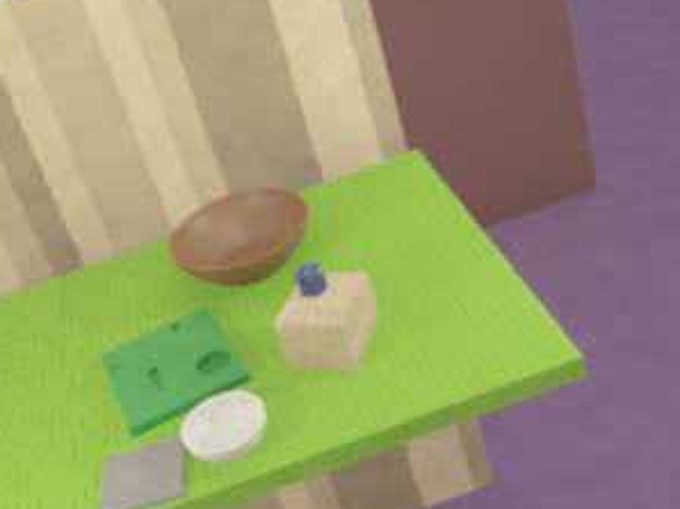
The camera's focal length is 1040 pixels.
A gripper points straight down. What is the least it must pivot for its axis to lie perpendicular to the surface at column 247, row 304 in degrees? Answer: About 0 deg.
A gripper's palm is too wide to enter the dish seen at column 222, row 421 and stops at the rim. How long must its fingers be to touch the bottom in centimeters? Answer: About 2 centimetres.
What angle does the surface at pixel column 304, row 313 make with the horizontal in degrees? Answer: About 2 deg.
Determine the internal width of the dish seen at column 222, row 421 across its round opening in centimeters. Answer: About 8 centimetres.
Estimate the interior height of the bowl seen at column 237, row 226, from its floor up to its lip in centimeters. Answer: About 6 centimetres.
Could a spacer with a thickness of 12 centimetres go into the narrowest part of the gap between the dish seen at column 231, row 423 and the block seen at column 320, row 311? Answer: No.
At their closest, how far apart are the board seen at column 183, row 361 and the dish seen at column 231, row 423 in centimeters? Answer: About 3 centimetres.
